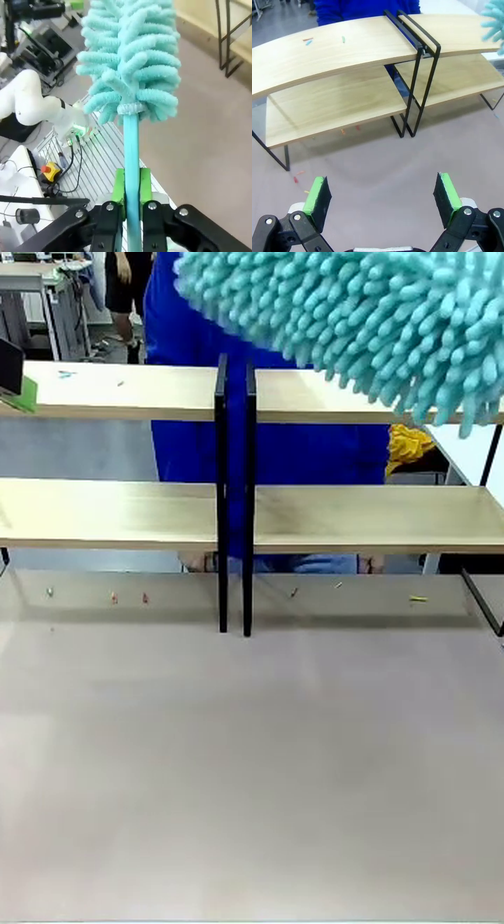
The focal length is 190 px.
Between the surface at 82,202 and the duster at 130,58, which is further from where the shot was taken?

The surface at 82,202.

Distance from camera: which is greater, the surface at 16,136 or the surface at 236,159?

The surface at 16,136.

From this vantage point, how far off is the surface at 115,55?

12 centimetres.

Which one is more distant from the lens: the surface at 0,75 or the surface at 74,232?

The surface at 0,75.

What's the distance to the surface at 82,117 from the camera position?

92 centimetres.

